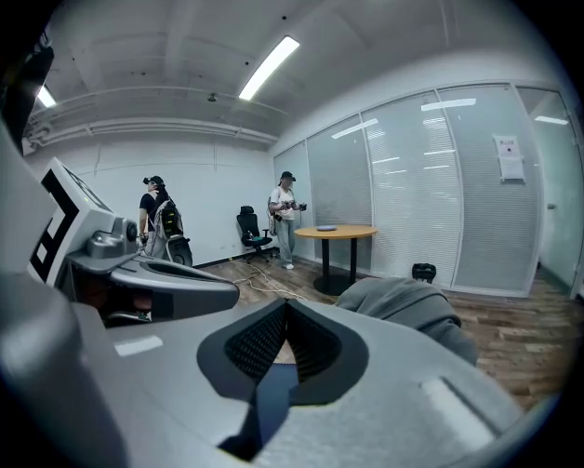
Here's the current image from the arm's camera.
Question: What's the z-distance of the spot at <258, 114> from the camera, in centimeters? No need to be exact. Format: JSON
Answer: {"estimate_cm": 241}

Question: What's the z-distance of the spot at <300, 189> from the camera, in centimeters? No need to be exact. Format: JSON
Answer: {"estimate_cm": 266}

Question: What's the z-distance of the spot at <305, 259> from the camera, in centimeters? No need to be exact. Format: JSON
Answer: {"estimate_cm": 283}

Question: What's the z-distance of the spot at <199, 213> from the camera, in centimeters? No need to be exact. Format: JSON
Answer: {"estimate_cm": 242}

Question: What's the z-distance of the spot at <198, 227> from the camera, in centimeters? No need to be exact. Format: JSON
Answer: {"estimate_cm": 242}

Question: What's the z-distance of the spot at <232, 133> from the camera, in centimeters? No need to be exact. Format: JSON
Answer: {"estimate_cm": 229}

